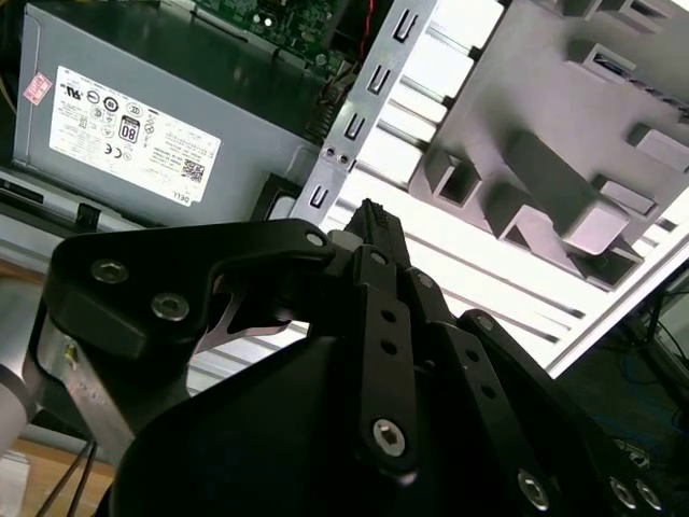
1. The spot at pixel [82, 388] is how far from the camera?
A: 14 centimetres
B: 7 centimetres
B: 7 centimetres
2. Say whether the spot at pixel [171, 147] is located less than 10 centimetres from the camera that shot this.
A: Yes
B: No
B: No
3. Along the viewing direction, how far away is the spot at pixel [138, 357]?
A: 2 centimetres
B: 7 centimetres
C: 1 centimetre
D: 4 centimetres
B: 7 centimetres
